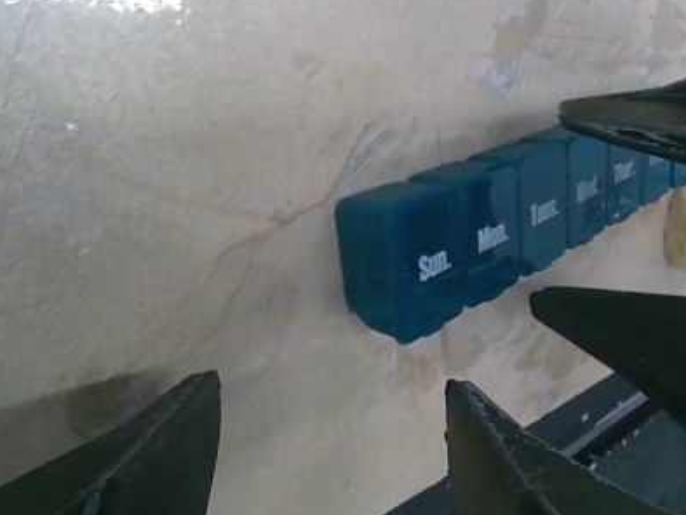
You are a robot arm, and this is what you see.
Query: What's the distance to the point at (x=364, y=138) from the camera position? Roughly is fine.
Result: roughly 19 cm
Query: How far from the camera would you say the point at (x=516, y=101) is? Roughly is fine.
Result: roughly 24 cm
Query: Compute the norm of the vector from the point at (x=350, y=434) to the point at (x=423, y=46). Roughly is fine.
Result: roughly 12 cm
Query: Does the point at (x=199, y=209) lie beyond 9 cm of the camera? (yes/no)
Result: yes
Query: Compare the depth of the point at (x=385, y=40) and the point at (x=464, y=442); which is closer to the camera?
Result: the point at (x=464, y=442)
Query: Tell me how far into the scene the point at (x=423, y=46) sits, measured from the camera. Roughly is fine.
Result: roughly 20 cm
